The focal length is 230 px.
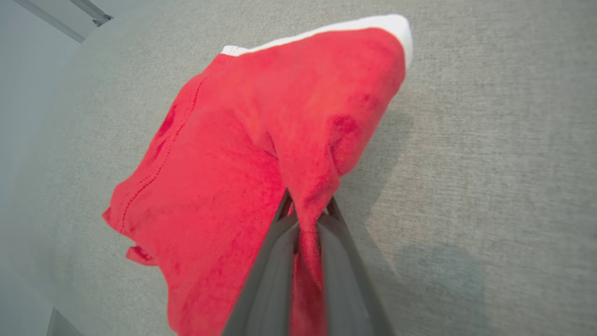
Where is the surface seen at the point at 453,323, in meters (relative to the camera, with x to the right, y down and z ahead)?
(0.076, 0.077, 0.110)

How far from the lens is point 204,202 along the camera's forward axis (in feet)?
0.421

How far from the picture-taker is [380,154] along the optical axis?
142mm

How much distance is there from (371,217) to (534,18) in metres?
0.160

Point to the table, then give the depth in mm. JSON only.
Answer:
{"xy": [490, 139], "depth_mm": 123}

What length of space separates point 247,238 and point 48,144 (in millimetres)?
441

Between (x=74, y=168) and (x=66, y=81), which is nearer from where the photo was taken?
(x=74, y=168)

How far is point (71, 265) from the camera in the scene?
0.800 feet

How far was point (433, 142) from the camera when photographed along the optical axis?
0.436 ft

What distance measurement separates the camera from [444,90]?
13.9 centimetres

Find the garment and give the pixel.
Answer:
(261, 139)

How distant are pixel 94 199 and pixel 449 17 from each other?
0.367 meters

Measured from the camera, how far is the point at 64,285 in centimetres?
24.5

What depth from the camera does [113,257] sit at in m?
0.213

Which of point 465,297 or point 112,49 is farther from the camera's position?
point 112,49

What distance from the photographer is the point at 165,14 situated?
319mm

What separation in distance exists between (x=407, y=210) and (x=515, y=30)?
0.432 ft

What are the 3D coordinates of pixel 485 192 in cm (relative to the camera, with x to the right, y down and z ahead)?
(9.7, 1.3, 11.7)

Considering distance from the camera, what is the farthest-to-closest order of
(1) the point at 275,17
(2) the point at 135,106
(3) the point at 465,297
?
(2) the point at 135,106 → (1) the point at 275,17 → (3) the point at 465,297
